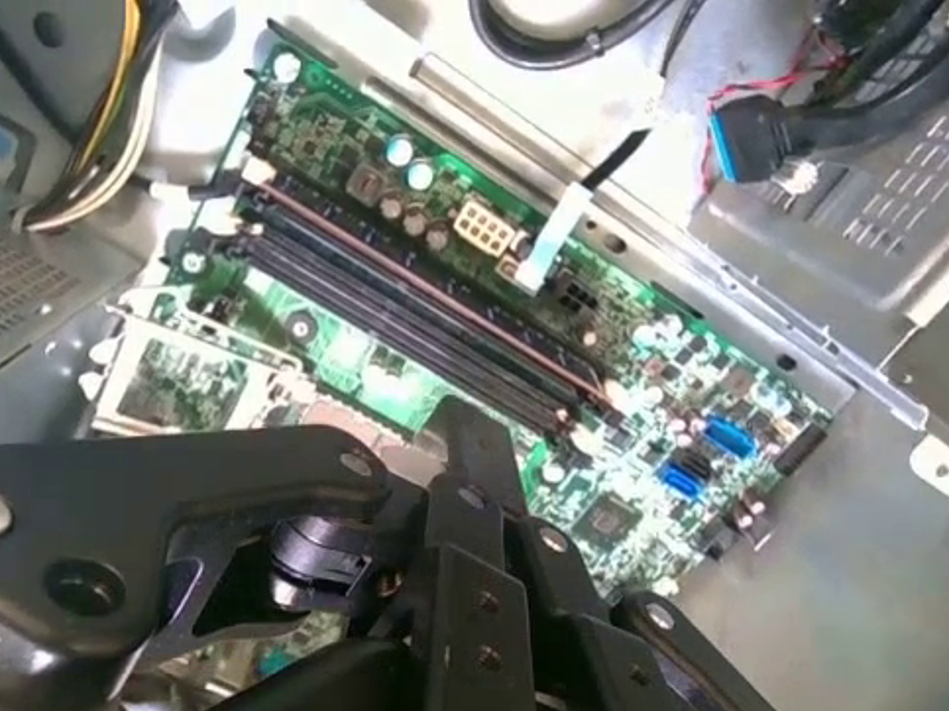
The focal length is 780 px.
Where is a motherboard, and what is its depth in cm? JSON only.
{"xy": [354, 297], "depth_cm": 27.3}
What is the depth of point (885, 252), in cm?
16.9
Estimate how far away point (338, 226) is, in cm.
24.1
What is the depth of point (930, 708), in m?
0.209
